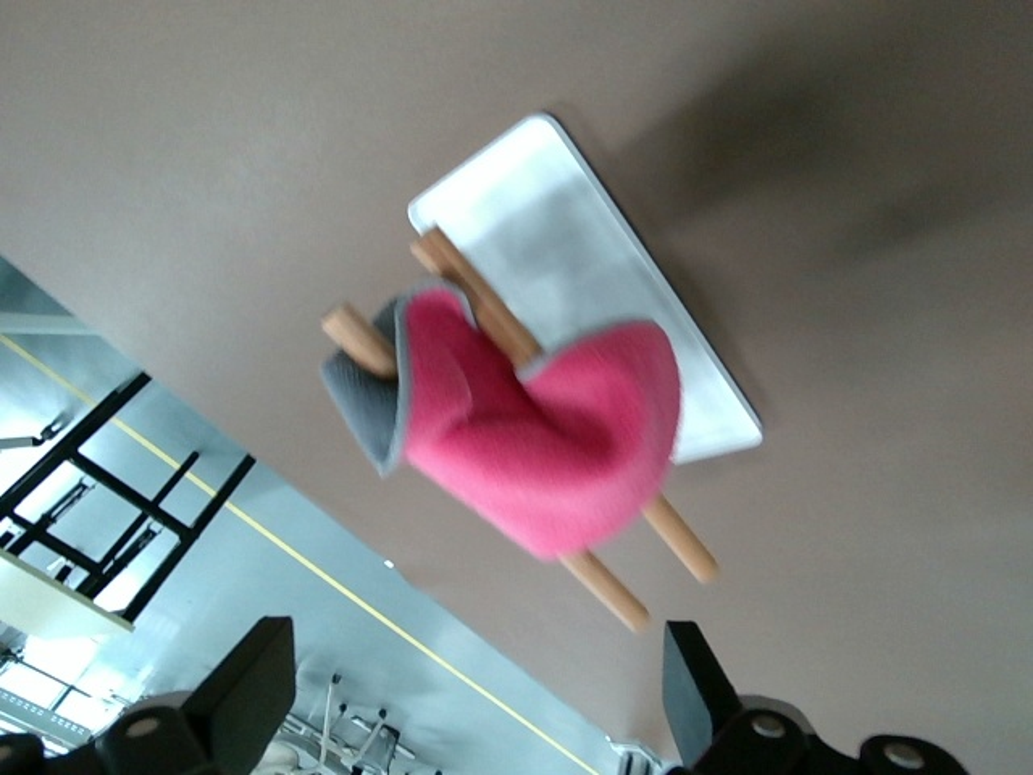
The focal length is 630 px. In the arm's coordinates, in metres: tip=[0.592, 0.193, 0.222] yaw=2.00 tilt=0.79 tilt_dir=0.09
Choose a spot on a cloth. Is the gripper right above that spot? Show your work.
Cloth: pixel (539, 428)
Spot straight below the gripper: (640, 197)
Gap right in the picture ≈ -0.016 m
Gap up in the picture ≈ -0.041 m
Picture right, in the arm's axes = (cos(yaw), sin(yaw)) = (cos(2.00), sin(2.00)) = (-0.416, 0.909)
Picture up, in the arm's axes = (-sin(yaw), cos(yaw)) = (-0.909, -0.416)
Move = gap right × picture right + gap up × picture up = -0.016 × (-0.416, 0.909) + (-0.041) × (-0.909, -0.416) = (0.044, 0.003) m
New position = tip + move = (0.592, 0.193) + (0.044, 0.003) = (0.636, 0.196) m
Distance to move = √(0.044² + 0.003²) = 0.044 m
Lined up (within 0.02 m)? 0.044 ≥ 0.02, so no
